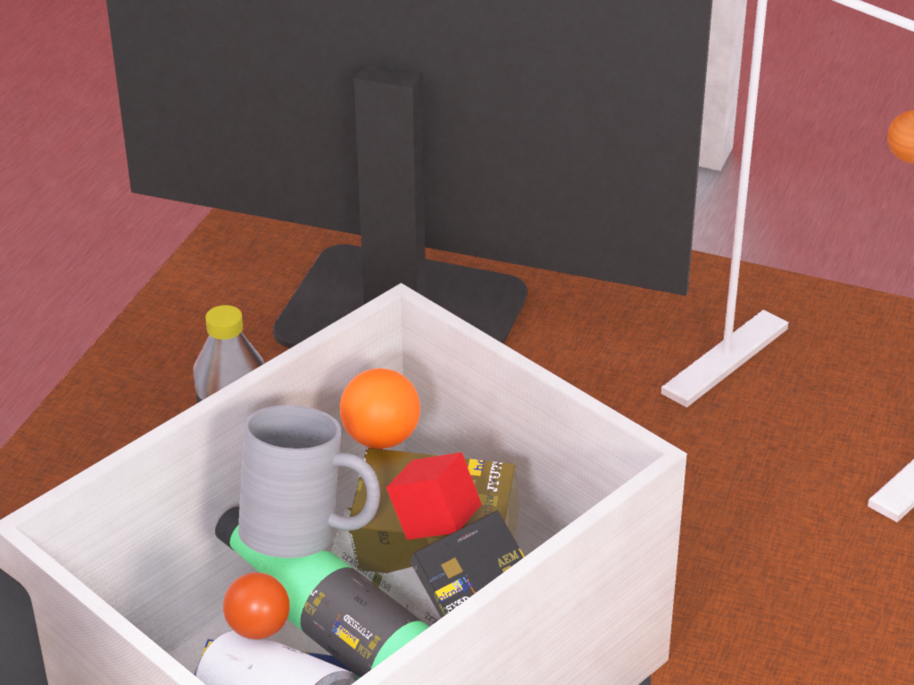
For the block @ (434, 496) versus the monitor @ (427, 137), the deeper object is the monitor.
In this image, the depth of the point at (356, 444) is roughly 1.63 metres.
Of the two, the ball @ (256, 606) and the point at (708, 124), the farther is the point at (708, 124).
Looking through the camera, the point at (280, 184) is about 1.87 metres away.
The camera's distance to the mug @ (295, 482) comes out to 1.42 metres.
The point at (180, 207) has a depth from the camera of 3.30 metres.
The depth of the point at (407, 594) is 1.52 metres.
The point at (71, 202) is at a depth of 3.32 metres.
